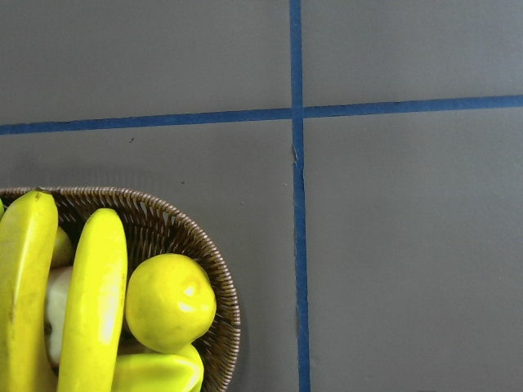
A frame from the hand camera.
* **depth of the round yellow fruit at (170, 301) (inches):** 11.1
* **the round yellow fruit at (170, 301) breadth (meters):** 0.070
